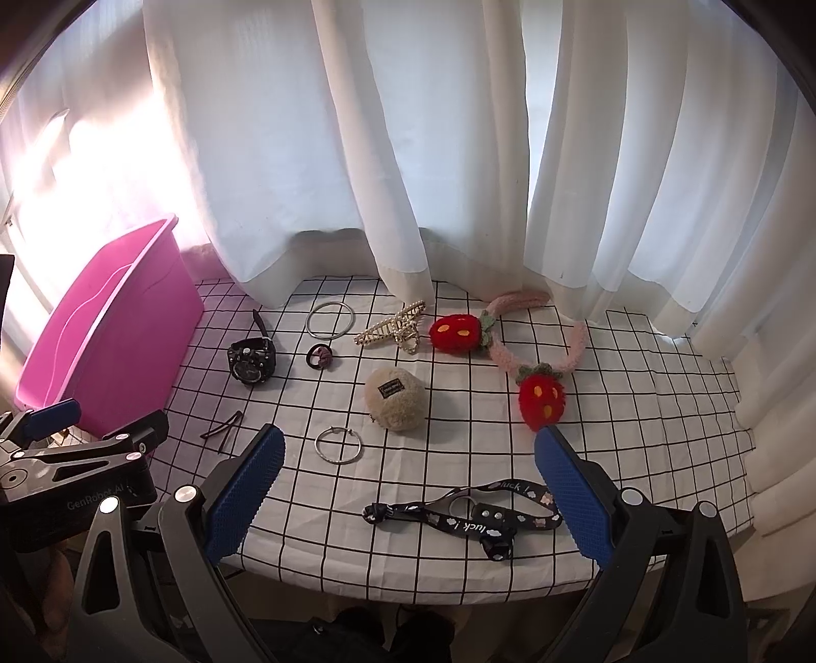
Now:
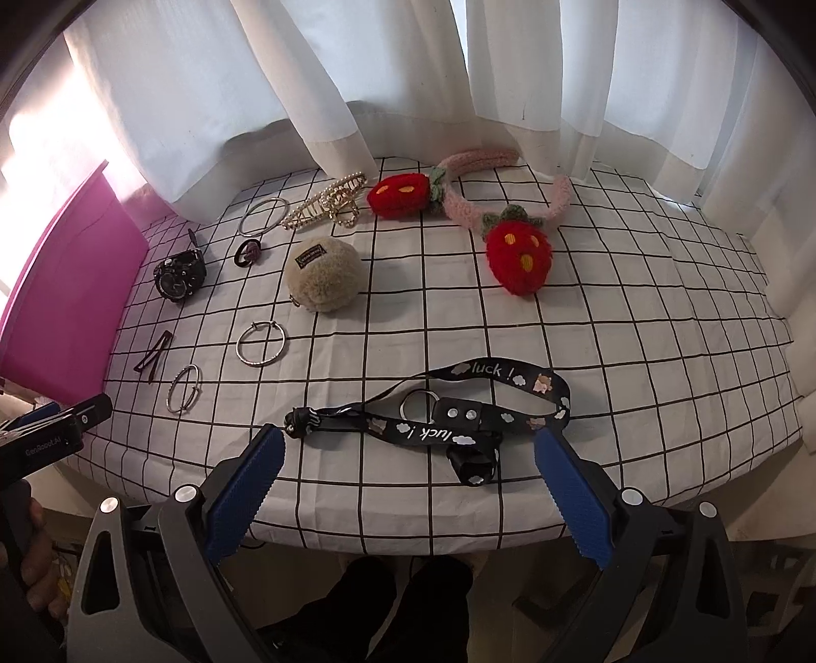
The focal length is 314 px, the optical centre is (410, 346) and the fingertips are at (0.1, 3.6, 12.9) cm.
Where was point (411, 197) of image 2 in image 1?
[466, 341]
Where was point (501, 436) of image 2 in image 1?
[516, 530]
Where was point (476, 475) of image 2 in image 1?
[498, 554]
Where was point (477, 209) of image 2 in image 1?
[515, 360]
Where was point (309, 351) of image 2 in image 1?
[381, 458]
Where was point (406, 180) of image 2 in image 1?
[463, 322]
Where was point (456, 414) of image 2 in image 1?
[488, 515]
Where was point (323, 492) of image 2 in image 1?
[389, 561]
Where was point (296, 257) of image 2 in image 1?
[378, 385]
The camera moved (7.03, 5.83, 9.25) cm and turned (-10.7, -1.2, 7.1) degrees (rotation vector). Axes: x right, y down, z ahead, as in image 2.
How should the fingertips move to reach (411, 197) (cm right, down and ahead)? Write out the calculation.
In image 1: (466, 341)
Lens distortion: too large to triangulate
Depth by eye ~ 28.1 cm
Right of the camera ~ 0.1 cm
Down from the camera ~ -14.6 cm
Offset = (right, down, depth) - fingertips = (0.1, -14.6, 28.1) - (0.1, 3.6, 12.9) = (0.0, -18.2, 15.2) cm
Between the fingers? no
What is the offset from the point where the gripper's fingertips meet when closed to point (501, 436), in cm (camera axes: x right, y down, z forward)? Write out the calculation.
In image 1: (516, 530)
Lens distortion: too large to triangulate
Depth by eye ~ 19.9 cm
Right of the camera ~ 6.1 cm
Down from the camera ~ 6.0 cm
Offset = (right, down, depth) - fingertips = (6.1, 6.0, 19.9) - (0.1, 3.6, 12.9) = (6.0, 2.4, 7.0) cm
Between the fingers? no
